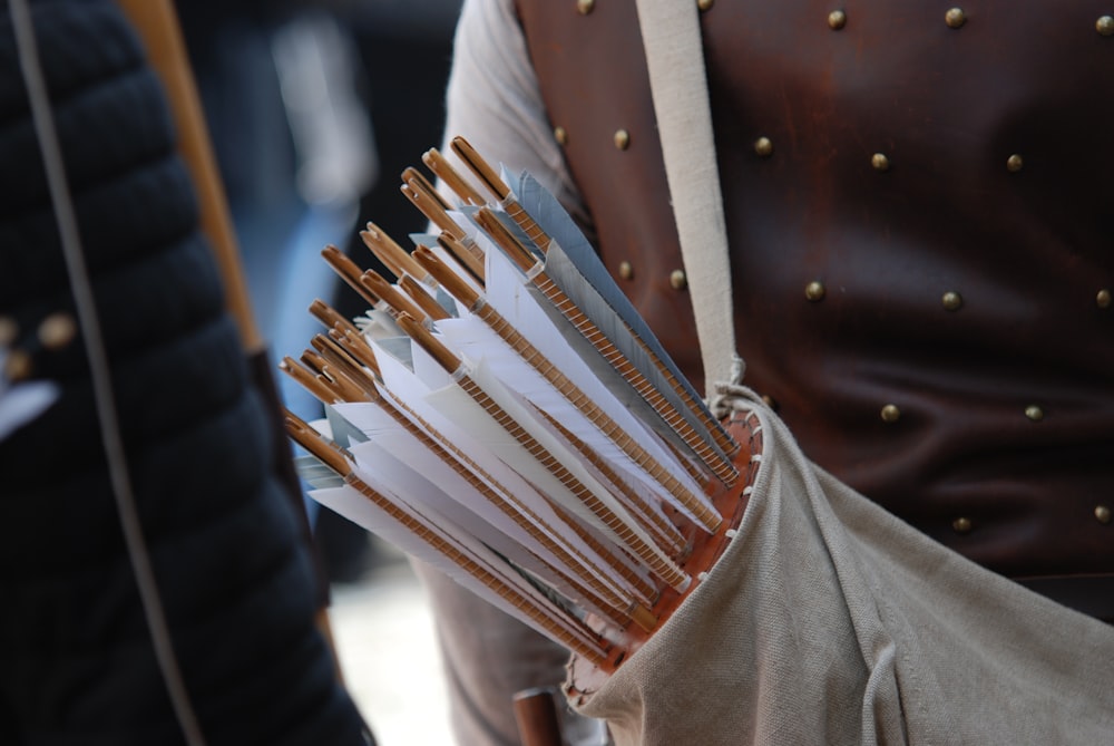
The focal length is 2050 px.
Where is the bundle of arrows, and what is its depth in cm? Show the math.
Location: (520, 418)
Edges: (369, 226), (672, 610)
Size in the image = sqrt((672 - 369)**2 + (610 - 226)**2) = 489 px
Real size ~ 25.0 cm
Depth = focal length * real size / size in the image = 2050 * 25.0 / 489 = 104.8 cm
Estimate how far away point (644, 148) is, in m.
1.23
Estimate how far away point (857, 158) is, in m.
1.16
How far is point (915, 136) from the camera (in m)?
1.14
